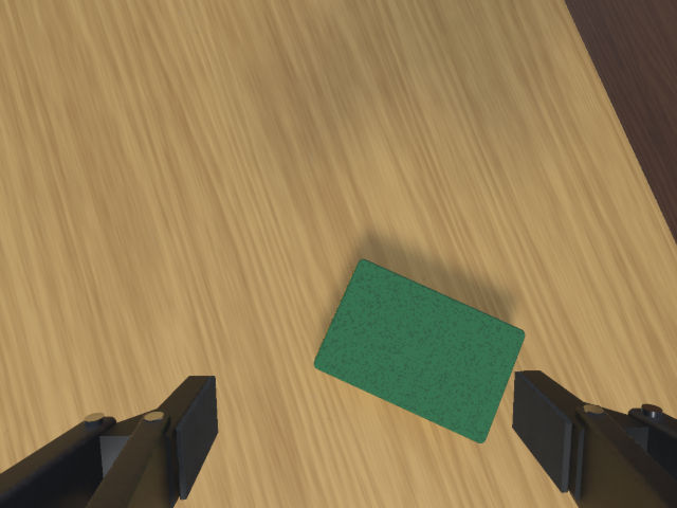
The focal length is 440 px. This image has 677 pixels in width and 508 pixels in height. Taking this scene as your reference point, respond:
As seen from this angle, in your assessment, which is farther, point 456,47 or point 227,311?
point 456,47

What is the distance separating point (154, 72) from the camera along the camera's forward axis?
305 millimetres

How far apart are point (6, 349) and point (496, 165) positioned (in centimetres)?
33.9

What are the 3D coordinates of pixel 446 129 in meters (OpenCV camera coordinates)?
(0.075, -0.086, 0.306)

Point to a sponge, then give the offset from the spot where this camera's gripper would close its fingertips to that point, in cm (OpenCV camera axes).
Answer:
(420, 350), offset (3.9, 0.8, 11.3)

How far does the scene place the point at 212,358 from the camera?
0.28 m

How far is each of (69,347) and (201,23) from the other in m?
0.23

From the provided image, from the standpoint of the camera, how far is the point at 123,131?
0.30m

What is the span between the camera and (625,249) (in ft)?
0.98

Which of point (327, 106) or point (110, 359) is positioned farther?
point (327, 106)

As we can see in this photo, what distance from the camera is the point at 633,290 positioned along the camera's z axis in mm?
295

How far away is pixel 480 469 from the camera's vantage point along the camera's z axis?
277 millimetres

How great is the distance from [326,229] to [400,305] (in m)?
0.07

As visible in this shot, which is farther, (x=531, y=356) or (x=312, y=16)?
(x=312, y=16)

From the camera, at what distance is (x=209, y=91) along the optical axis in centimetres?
30.5

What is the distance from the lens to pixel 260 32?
31.2 cm

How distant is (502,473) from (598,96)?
0.860 feet

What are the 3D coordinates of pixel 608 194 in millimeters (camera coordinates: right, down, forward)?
(184, -41, 303)
